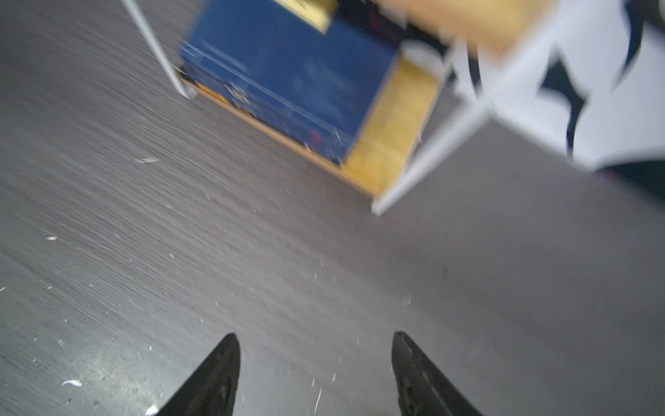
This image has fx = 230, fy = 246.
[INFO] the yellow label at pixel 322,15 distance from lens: 22.8 cm
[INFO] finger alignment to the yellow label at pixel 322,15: right by 0.8 cm, up by 14.5 cm
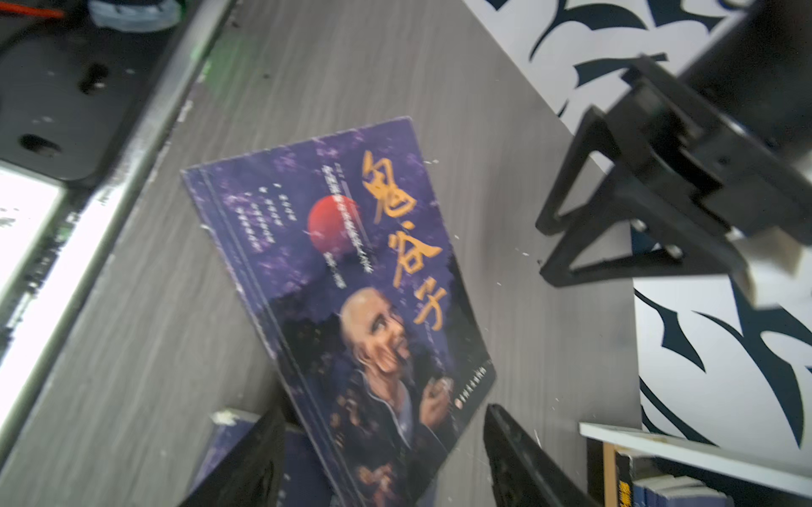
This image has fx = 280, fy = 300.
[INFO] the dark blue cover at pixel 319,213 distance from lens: 17.1 cm
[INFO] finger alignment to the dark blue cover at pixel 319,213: left by 3.9 cm, up by 3.2 cm
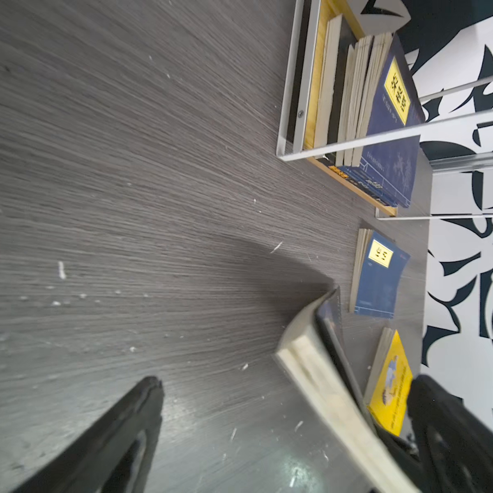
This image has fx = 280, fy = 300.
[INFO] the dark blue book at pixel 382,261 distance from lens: 49.8 cm
